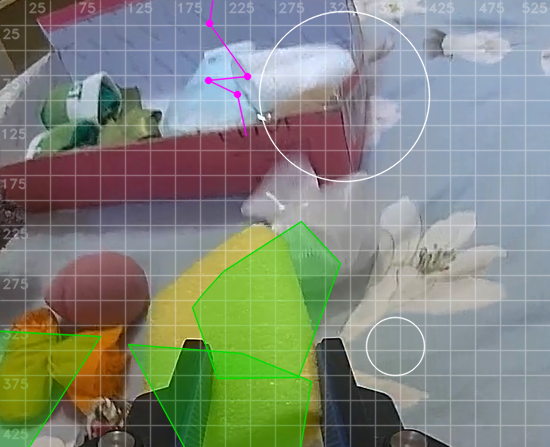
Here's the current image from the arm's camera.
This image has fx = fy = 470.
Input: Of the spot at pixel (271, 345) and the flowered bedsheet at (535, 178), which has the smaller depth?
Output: The spot at pixel (271, 345)
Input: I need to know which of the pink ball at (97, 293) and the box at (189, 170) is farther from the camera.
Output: The box
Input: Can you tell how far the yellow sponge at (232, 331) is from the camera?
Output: Approx. 12.8 cm
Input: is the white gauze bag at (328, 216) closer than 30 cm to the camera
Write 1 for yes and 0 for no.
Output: 1
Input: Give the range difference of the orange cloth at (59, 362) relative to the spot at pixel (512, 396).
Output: Approx. 4.7 cm
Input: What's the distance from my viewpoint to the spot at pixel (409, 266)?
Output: Approx. 20.0 cm
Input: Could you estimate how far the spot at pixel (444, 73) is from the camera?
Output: Approx. 30.1 cm
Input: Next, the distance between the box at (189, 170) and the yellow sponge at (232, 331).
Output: Approx. 14.9 cm
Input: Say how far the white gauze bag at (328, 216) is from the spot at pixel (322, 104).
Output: Approx. 8.1 cm
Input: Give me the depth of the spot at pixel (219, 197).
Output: Approx. 27.2 cm
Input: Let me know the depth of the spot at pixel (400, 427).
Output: Approx. 8.0 cm
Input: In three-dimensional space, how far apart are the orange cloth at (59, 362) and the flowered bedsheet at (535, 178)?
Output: Approx. 24.3 cm
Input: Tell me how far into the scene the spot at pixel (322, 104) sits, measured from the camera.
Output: Approx. 24.8 cm
